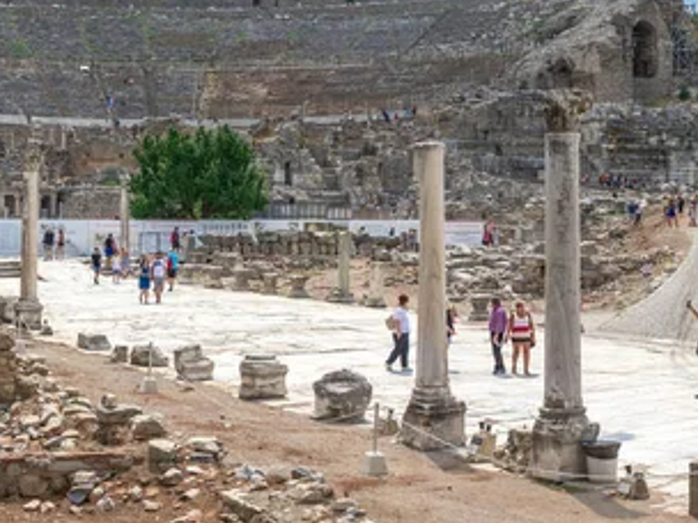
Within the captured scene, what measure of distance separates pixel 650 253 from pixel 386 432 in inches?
907

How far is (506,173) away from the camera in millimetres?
62713

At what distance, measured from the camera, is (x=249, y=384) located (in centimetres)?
1746

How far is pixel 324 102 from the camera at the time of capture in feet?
254

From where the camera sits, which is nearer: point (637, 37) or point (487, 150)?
point (487, 150)

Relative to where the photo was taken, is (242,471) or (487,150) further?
(487,150)

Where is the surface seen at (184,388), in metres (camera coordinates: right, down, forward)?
(-2.15, 1.67, 17.78)

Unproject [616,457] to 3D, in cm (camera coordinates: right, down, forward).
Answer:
(243, 179, 1252)

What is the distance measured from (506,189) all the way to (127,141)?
71.3 feet

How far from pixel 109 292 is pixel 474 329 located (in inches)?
454

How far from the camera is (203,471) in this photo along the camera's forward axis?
11801 mm

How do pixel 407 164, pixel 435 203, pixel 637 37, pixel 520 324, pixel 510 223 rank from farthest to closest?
pixel 637 37 → pixel 407 164 → pixel 510 223 → pixel 520 324 → pixel 435 203

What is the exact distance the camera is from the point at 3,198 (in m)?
58.9

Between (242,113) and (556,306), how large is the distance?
65.7m

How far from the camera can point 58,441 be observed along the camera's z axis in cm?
1281

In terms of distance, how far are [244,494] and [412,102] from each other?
2563 inches

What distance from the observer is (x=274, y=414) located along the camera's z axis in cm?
1606

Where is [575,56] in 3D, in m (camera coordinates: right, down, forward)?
(12.26, -11.15, 73.89)

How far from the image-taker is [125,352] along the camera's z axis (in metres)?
20.6

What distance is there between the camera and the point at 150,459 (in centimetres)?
1191

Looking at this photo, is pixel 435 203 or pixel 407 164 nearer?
pixel 435 203

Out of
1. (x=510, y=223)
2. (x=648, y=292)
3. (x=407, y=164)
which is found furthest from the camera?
(x=407, y=164)

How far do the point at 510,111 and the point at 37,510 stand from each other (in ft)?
184
